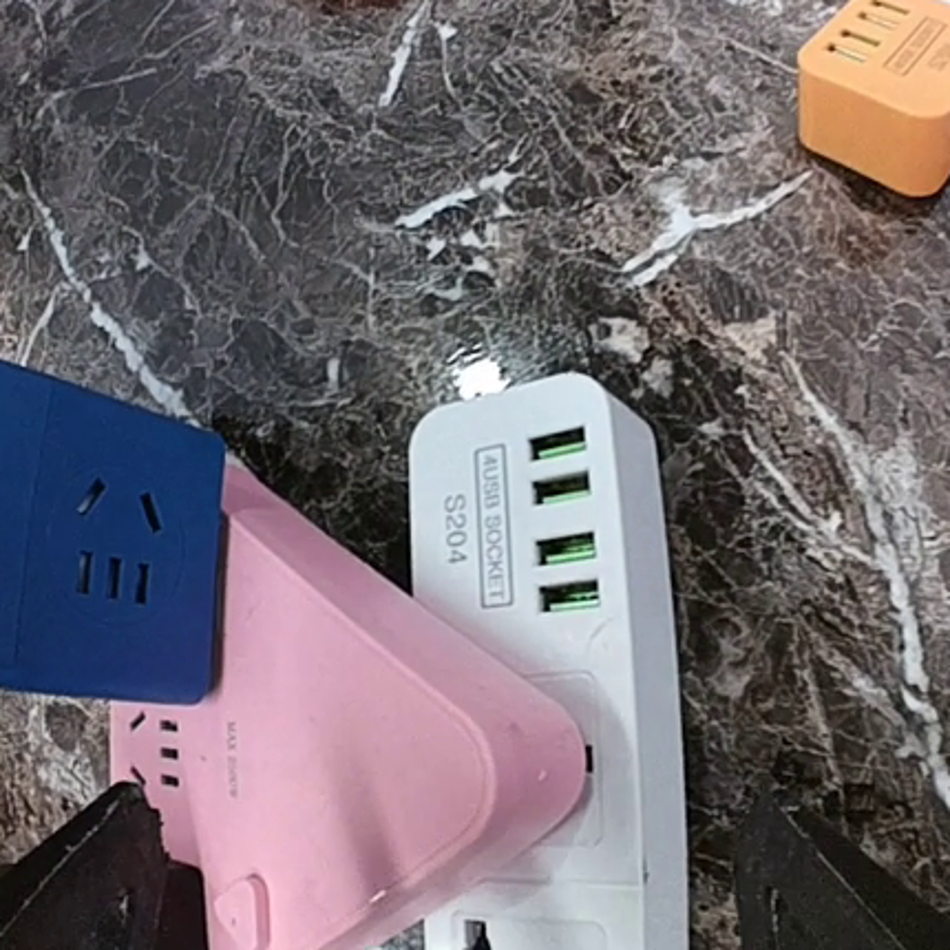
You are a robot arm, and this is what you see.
Q: From the camera's view, which side of the white socket strip faces away from the blue cube adapter seen at <49, 529>, right or left, so a sideways reach there won't hit the blue cube adapter seen at <49, 529>?
A: right
Q: Ranking the objects by how close they appear to the image's bottom edge, closest first, does the pink triangular adapter seen at <336, 739> rank above the white socket strip?
A: yes
Q: Told to pick the object farther right in the photo, which should the robot choose: the white socket strip or the pink triangular adapter seen at <336, 739>?
A: the white socket strip
Q: If the photo were a map with north at the top, would the blue cube adapter seen at <49, 529> be south of the pink triangular adapter seen at <336, 739>?
A: no
Q: If I drag the blue cube adapter seen at <49, 529> straight away from the pink triangular adapter seen at <336, 739>, which way does it move in the image, left or right?
A: left
